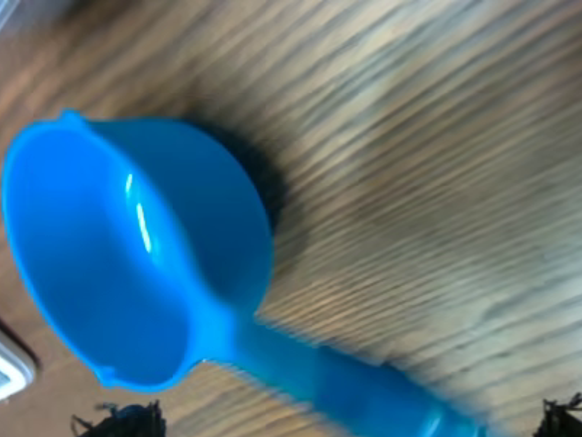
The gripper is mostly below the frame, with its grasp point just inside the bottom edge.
Say whether the blue scoop is left of the gripper.
(1) Yes (2) No

1

find the forward offset of the blue scoop from the fingertips along the approach axis
(1) 18.3 cm (2) 9.3 cm (3) 71.4 cm (4) 36.2 cm

2

Up or down from the gripper's aim in the wrist cam: how far to the blue scoop?

up: 1.2 cm

